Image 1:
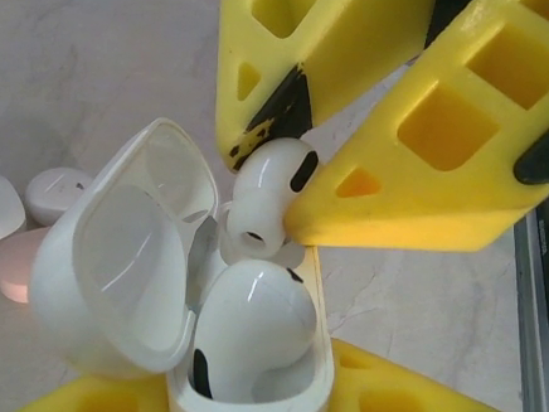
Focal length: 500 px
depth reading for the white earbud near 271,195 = 0.08 m.
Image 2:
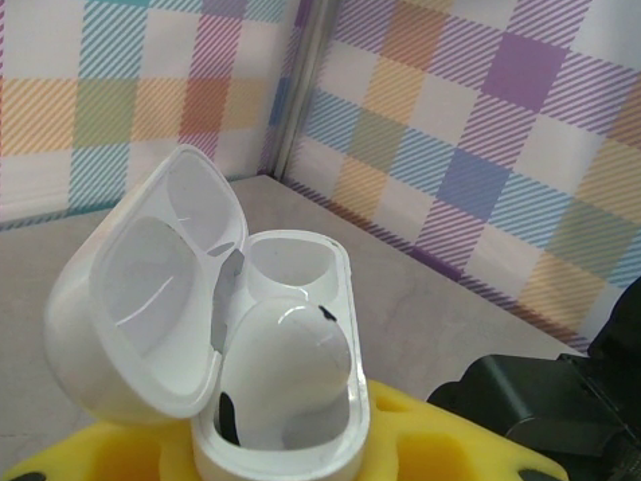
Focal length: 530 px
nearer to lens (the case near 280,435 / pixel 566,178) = The case near 280,435.
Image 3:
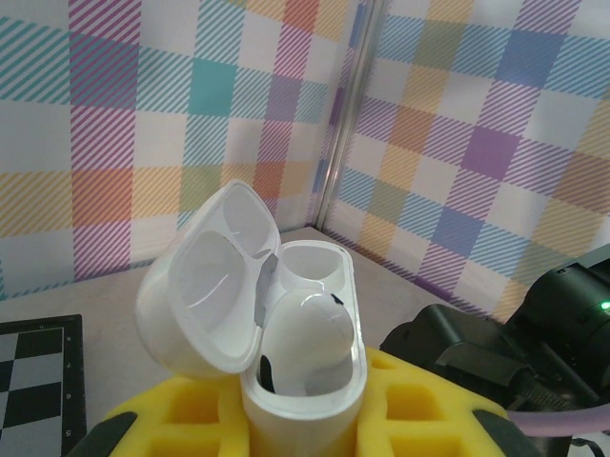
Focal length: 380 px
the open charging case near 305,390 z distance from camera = 0.06 m.
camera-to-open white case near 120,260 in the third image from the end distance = 0.06 m.
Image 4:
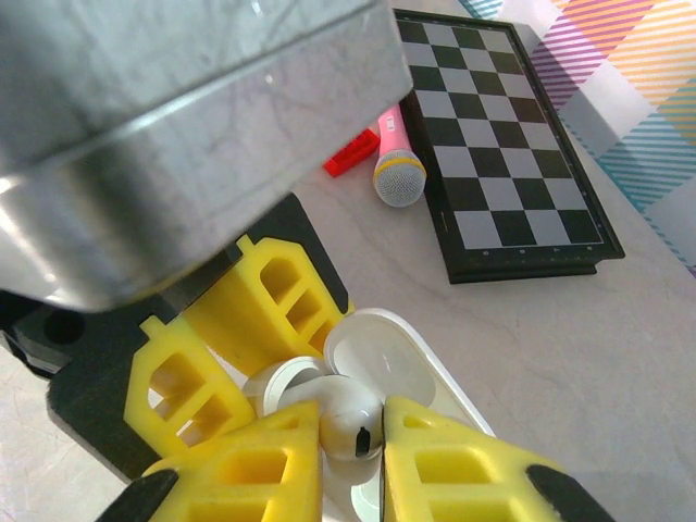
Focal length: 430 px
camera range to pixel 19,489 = 0.27 m.
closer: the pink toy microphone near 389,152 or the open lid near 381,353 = The open lid.
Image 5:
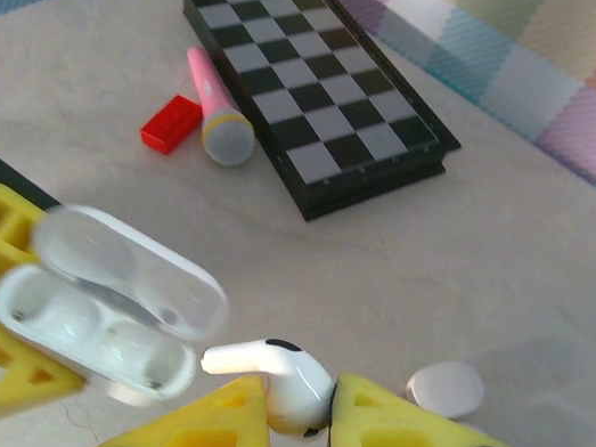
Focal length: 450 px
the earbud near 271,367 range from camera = 0.09 m.
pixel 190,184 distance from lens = 0.45 m.
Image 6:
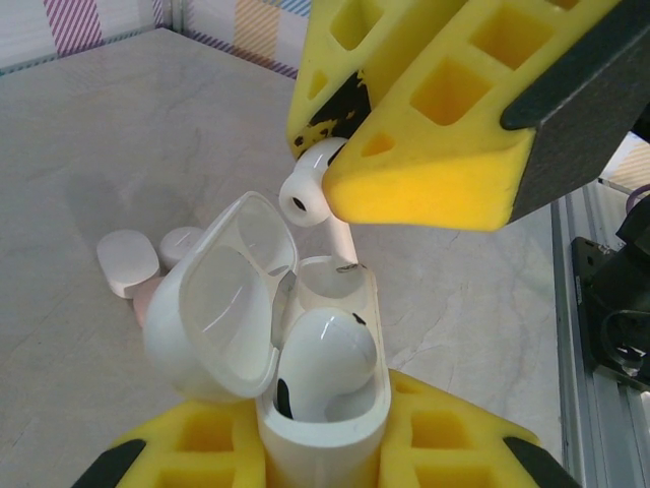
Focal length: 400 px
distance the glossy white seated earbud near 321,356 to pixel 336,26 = 0.07 m.
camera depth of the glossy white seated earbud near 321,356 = 0.06 m.
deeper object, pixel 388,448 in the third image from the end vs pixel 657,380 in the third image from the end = Pixel 657,380 in the third image from the end.
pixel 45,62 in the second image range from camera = 0.54 m.
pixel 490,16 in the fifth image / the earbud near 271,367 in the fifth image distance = 0.57 m.
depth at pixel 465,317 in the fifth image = 0.41 m.
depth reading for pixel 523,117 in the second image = 0.76 m.
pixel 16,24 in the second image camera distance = 0.49 m.
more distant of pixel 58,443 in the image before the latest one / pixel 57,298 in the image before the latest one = Pixel 58,443 in the image before the latest one.
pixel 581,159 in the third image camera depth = 0.65 m.
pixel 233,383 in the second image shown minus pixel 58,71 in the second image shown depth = -0.49 m.
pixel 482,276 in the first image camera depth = 0.41 m.
